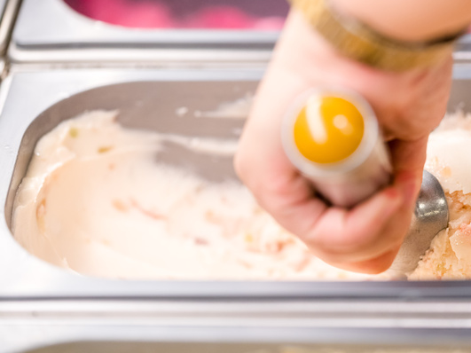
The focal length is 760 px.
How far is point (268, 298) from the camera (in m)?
0.425
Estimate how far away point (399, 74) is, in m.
0.341
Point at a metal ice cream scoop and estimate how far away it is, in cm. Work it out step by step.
Location: (357, 163)
Edges: (296, 101), (431, 239)
Span in the image = sqrt((431 - 296)^2 + (239 - 101)^2) = 193 px
Actual span: about 8.5 cm
Depth = focal length * actual span / span in the image = 760 * 8.5 / 193 = 33.5 cm
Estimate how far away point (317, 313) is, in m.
0.419
